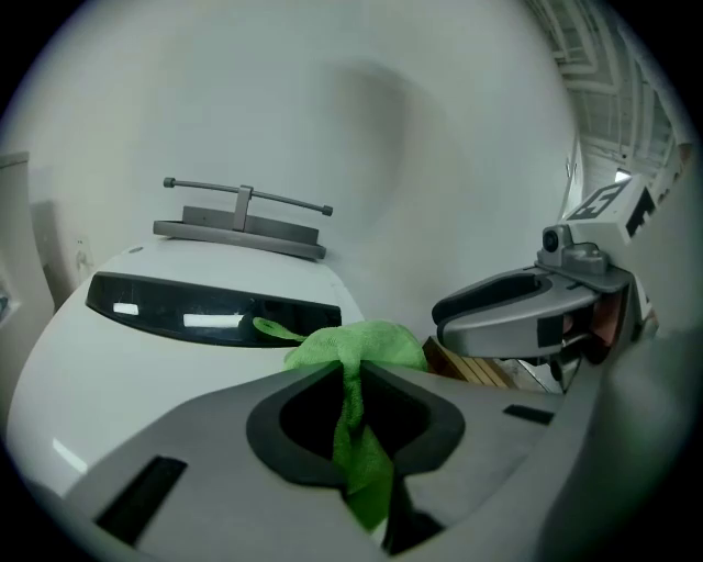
Could you estimate how far the surface at (339, 243) is from the camera? Give it in inches. -> roughly 14.9 inches
Depth of the surface at (354, 312) from the viewer? Give it in inches. -> roughly 8.3 inches
depth from camera for the surface at (430, 184)
Give it in inches. -> roughly 14.5 inches
If I'm looking through this camera, how far away is the surface at (443, 202)? Give it in inches. -> roughly 15.9 inches
